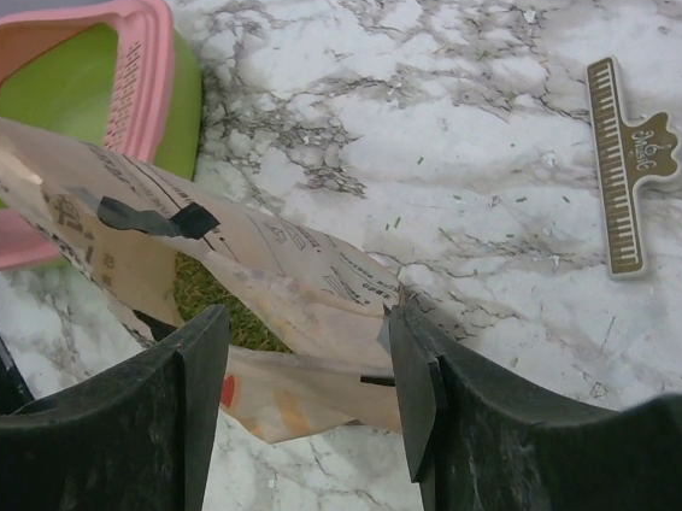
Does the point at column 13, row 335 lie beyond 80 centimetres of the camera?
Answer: No.
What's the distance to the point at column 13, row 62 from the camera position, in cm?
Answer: Around 57.7 centimetres.
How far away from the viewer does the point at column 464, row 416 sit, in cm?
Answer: Around 7.7 centimetres.
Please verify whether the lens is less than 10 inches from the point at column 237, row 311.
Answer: Yes.
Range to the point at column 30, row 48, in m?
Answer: Around 0.557 metres.
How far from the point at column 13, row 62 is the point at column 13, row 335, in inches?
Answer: Around 13.5 inches.
